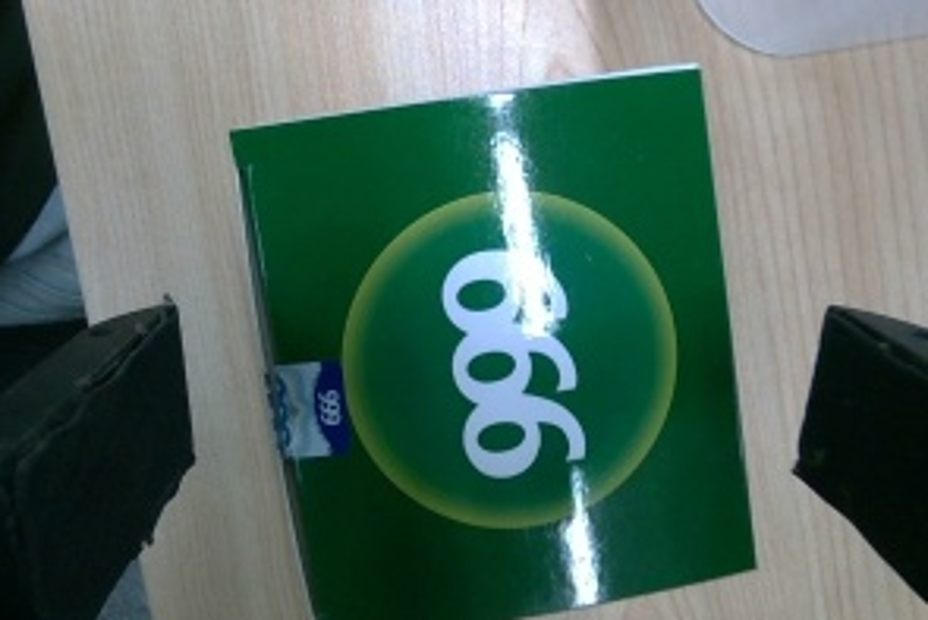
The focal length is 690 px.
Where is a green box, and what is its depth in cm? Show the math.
Location: (486, 250)
Edges: (464, 99), (541, 613)
Span in pixels = sqrt((541 - 464)^2 + (613 - 99)^2) = 520 px
Physical span ≈ 8.4 cm
Depth = focal length * physical span / span in pixels = 690 * 8.4 / 520 = 11.1 cm
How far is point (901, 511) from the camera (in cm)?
7.7
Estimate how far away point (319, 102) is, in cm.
17.8
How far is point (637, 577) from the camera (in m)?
0.113
